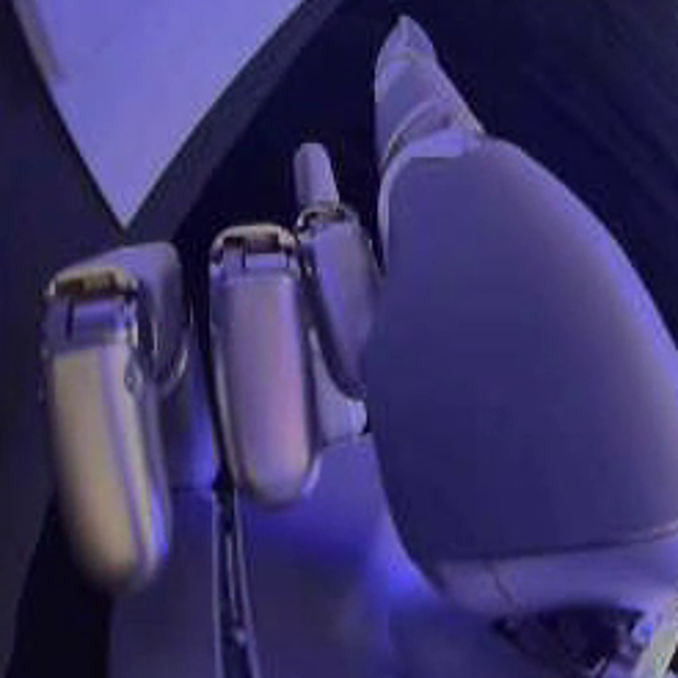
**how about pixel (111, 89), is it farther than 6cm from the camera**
Yes

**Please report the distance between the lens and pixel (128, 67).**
About 14.6cm

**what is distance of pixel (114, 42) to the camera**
About 12.7cm

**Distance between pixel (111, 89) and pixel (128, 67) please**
About 1.2cm

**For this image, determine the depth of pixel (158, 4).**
About 13.6cm

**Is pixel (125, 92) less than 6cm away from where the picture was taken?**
No

